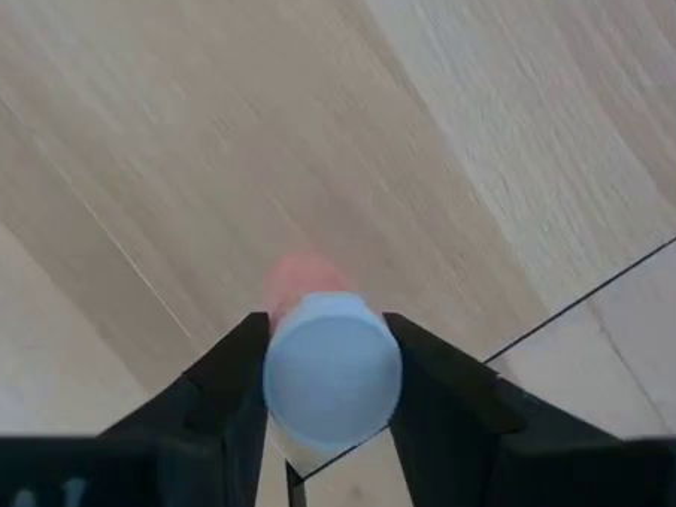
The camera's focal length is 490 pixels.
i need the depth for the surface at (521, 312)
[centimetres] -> 18.1 cm
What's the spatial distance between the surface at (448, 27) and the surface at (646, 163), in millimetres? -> 83 mm
